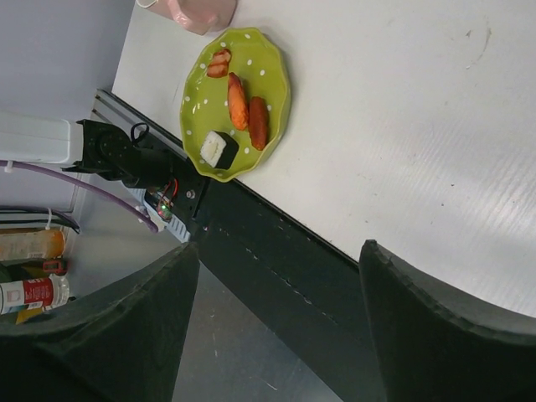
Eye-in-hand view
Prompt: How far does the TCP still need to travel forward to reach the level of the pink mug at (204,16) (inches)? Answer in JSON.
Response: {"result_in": 15}

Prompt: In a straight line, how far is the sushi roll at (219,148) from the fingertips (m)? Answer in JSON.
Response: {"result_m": 0.33}

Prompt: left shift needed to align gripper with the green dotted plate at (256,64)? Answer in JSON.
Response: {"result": true}

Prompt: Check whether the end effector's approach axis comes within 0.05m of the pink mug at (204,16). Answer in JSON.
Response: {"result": false}

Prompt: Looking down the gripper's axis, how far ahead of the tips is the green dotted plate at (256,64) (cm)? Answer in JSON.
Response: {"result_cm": 34}

